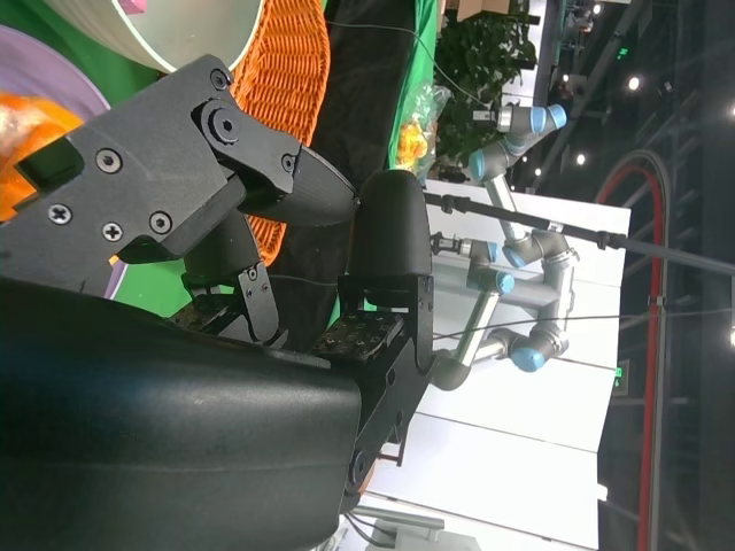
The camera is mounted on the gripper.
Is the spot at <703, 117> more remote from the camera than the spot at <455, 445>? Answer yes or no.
Yes.
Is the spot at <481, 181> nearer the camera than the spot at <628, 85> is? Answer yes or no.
Yes.
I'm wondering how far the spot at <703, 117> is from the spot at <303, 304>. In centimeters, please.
Roughly 447 centimeters in a straight line.
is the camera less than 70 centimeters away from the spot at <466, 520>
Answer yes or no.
No.
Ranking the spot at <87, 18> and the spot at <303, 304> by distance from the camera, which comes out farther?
The spot at <303, 304> is further.
